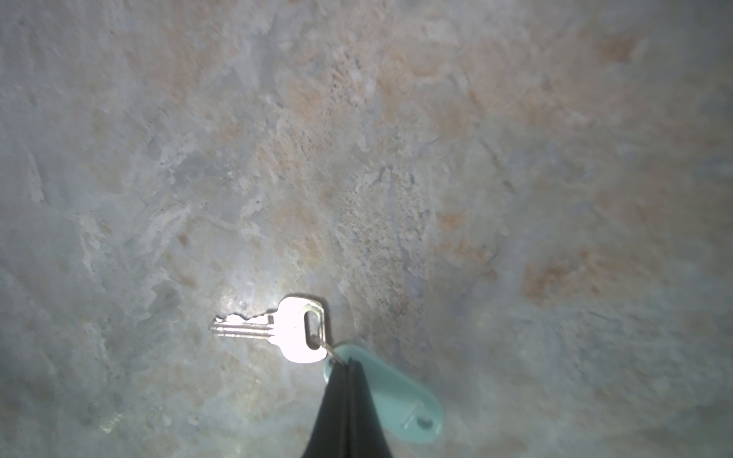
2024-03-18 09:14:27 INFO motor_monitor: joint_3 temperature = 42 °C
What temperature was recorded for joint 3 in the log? The recorded temperature of joint 3 was 42 °C.
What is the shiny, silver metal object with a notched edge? A key
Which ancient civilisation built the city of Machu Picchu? The Inca civilisation
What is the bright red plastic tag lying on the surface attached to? The plastic tag is not red but pale mint green, and it is attached to a key.
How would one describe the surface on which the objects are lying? A mottled grey surface with brownish patches
Find the depth of the mint tag seen at (396, 397). Round it. 0.10 meters
dist the spot at (590, 308) to the mint tag seen at (396, 397)? Round it. 0.07 meters
